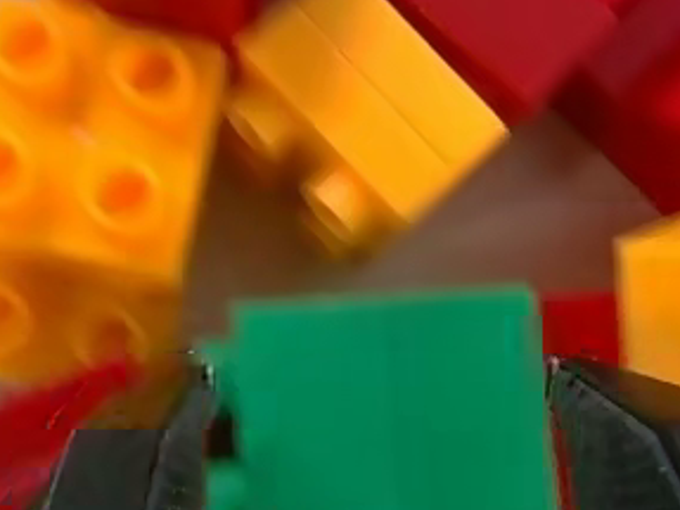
Query: In this picture, how far from the camera is the small green plastic studded brick at column 382, row 418, in cm? Answer in JSON.
Result: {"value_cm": 10.5}
